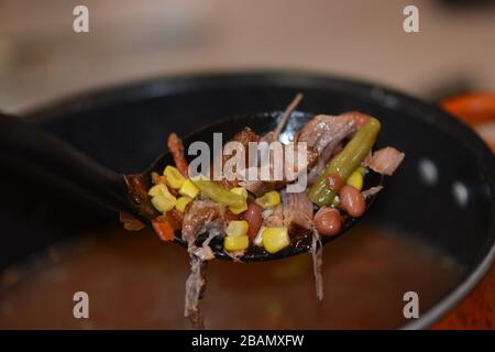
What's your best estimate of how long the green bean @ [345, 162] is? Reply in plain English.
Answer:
The estimated length of the green bean @ [345, 162] is 3.9 cm.
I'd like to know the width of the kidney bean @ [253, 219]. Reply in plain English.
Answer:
A gripper closing on the kidney bean @ [253, 219] needs an opening of about 0.6 cm.
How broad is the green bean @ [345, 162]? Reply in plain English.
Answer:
Measured across, the green bean @ [345, 162] comes to 0.9 cm.
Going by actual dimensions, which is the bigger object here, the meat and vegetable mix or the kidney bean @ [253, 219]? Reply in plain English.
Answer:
Of the meat and vegetable mix and the kidney bean @ [253, 219], the bigger one in real life is the meat and vegetable mix.
